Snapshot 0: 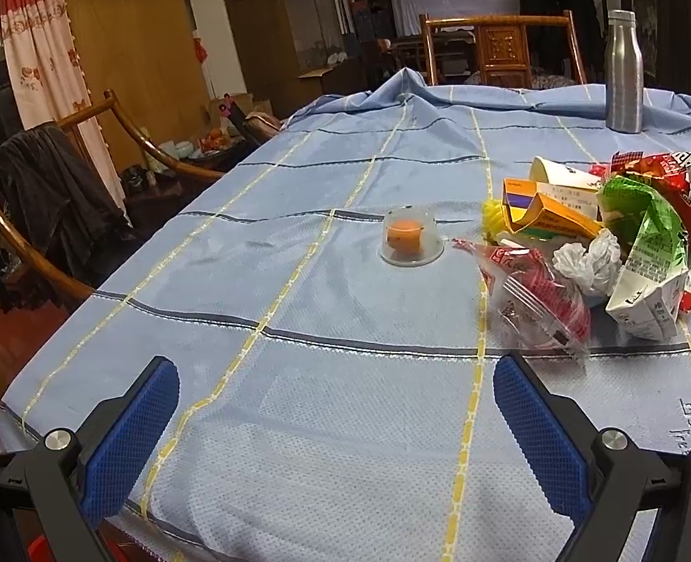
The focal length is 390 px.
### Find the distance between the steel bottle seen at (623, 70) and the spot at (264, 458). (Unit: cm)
69.6 cm

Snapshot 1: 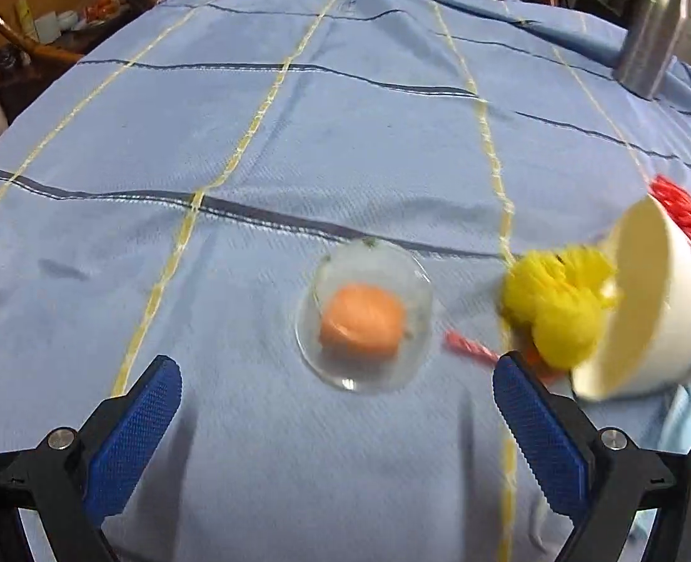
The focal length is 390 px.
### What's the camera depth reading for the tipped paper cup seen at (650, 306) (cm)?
11.5 cm

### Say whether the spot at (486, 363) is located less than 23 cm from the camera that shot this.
yes

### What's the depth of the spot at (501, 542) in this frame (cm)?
11.1 cm

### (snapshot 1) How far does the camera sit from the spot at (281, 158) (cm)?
20.9 cm

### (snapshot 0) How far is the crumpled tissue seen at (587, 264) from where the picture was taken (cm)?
18.4 cm

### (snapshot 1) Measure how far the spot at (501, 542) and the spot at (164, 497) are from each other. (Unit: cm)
12.3 cm

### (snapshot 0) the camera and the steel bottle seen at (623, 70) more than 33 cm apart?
yes

